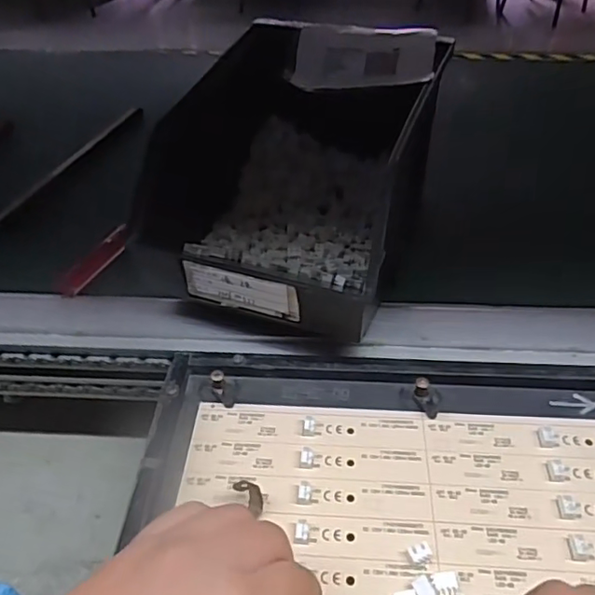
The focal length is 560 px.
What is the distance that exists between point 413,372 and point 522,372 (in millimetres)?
64

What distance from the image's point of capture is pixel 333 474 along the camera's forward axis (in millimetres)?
297

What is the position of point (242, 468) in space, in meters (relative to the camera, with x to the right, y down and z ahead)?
(-0.030, 0.092, 0.300)

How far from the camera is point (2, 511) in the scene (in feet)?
1.29

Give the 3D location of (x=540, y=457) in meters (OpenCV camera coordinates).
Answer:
(0.131, 0.086, 0.301)

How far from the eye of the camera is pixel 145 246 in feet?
1.11

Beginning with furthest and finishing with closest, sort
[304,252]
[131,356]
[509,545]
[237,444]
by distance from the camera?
[304,252] > [131,356] > [237,444] > [509,545]

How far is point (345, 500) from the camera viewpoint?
286 millimetres

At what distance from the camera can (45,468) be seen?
1.349 ft

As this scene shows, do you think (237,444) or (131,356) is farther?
(131,356)

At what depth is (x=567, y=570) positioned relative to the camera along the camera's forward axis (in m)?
0.26

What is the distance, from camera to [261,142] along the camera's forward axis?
47.5cm

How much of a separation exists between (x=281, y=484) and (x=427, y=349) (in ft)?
0.41

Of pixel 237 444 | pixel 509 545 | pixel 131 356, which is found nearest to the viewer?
pixel 509 545

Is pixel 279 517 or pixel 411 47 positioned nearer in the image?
pixel 279 517

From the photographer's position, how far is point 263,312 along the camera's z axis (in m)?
0.33

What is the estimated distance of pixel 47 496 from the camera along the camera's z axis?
39.6cm

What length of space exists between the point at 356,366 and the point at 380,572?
0.12 m

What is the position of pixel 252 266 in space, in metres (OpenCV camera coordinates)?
(-0.032, -0.022, 0.396)

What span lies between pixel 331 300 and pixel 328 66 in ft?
0.64

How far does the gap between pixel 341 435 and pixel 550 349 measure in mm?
147

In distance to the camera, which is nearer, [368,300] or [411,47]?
[368,300]

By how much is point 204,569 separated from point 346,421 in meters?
0.14
